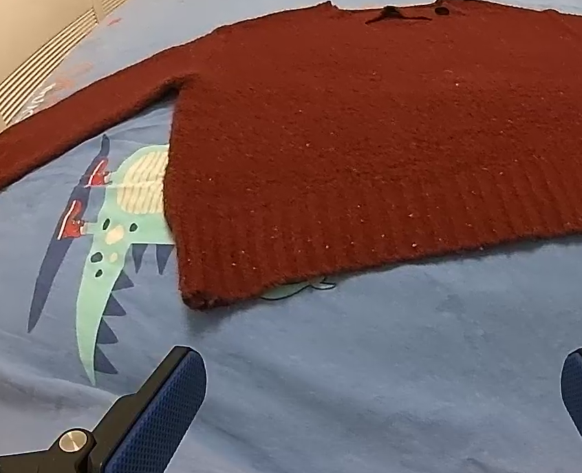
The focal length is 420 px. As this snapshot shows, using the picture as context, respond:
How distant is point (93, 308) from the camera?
0.30 meters

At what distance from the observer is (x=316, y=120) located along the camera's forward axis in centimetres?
36.8

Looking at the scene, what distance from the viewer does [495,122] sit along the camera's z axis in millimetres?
323

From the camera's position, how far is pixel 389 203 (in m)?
0.29

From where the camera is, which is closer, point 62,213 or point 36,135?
point 62,213

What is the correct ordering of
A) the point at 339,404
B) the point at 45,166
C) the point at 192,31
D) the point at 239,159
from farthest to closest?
1. the point at 192,31
2. the point at 45,166
3. the point at 239,159
4. the point at 339,404

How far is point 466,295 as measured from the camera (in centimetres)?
24.9

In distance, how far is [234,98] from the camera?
16.40 inches

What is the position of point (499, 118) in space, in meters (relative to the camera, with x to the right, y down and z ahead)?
(0.177, -0.104, 0.324)

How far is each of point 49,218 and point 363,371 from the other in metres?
0.34

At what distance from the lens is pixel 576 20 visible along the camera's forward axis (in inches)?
17.48

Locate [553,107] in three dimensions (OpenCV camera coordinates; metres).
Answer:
(0.234, -0.120, 0.319)

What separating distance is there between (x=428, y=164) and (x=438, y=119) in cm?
5.7

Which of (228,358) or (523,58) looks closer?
(228,358)

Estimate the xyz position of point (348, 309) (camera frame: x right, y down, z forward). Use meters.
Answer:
(0.035, 0.046, 0.261)

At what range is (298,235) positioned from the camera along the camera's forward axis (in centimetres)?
29.2

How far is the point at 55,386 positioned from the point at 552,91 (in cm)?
49.5

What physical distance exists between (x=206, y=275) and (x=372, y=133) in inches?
6.99

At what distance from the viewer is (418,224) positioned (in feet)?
0.92

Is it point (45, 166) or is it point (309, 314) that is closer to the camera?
point (309, 314)

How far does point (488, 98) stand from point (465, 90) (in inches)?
0.92

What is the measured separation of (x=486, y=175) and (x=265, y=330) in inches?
7.65

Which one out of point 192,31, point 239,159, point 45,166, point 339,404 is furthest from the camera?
point 192,31
